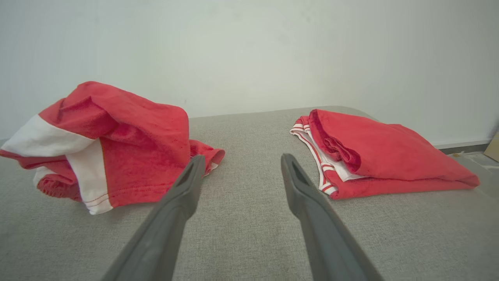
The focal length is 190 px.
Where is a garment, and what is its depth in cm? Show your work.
Location: (106, 145)
Endpoints: (67, 197), (161, 104)
Apparent span = √((161 - 67)² + (197 - 104)²) = 132 px
Real span ≈ 14.3 cm
Distance from the camera = focal length · real span / apparent span = 190 · 14.3 / 132 = 20.6 cm
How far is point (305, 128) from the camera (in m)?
0.332
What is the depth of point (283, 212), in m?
0.220
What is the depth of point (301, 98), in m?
0.630
